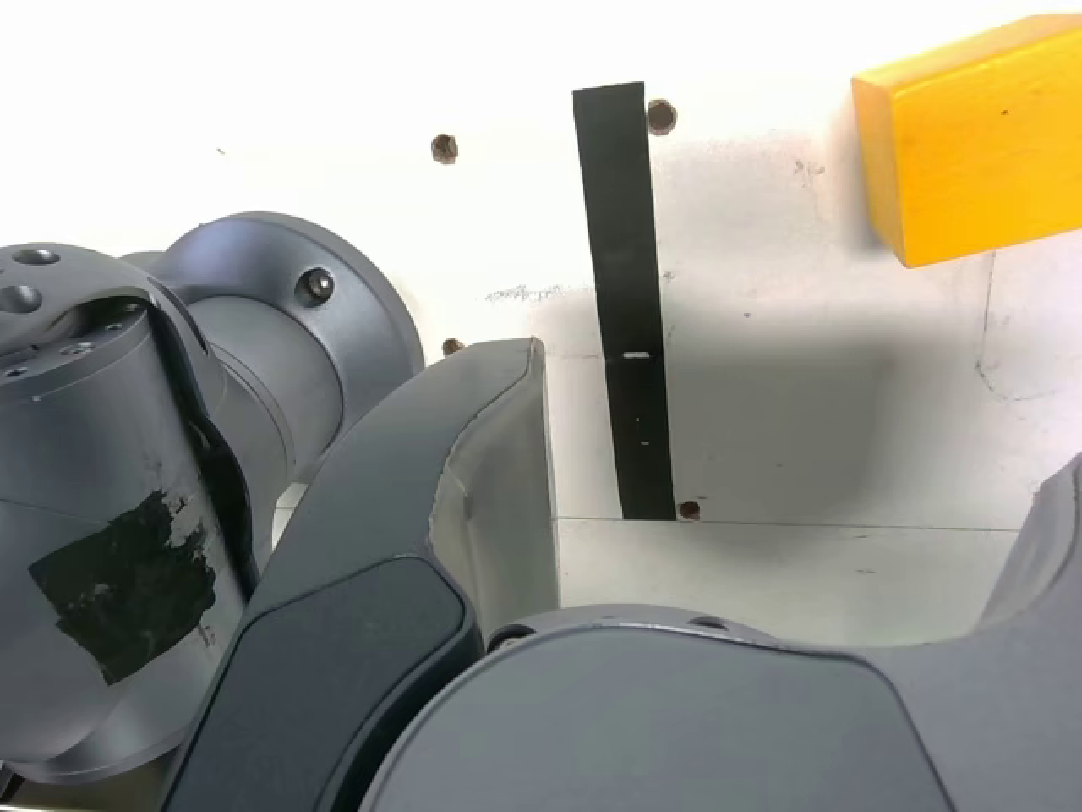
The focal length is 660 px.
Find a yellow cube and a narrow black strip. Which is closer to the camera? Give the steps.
Yellow cube: pixel (974, 136), depth ≈ 13.4 cm
Narrow black strip: pixel (621, 290), depth ≈ 20.9 cm
Depths: 13.4 < 20.9
Closer: yellow cube
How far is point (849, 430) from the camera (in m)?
0.215
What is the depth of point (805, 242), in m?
0.190
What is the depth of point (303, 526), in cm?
8.0
